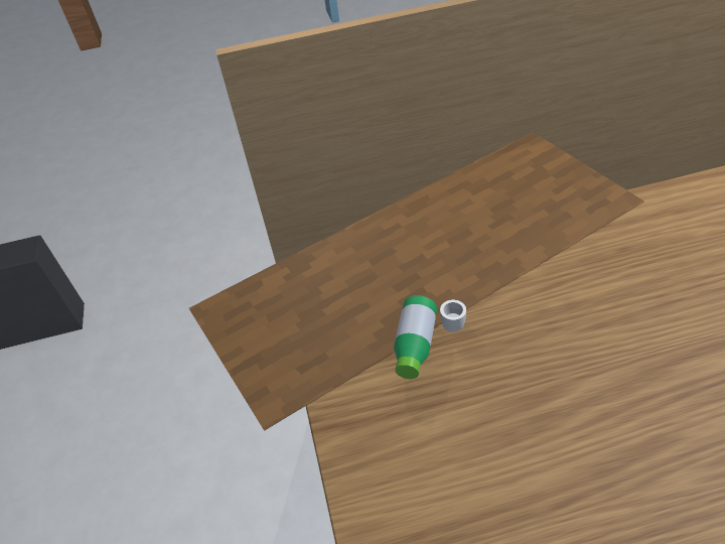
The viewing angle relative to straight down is 44 deg.
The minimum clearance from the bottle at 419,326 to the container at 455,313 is 5 millimetres.
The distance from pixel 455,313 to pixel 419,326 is 79 millimetres.
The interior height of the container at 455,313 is 22 millimetres.
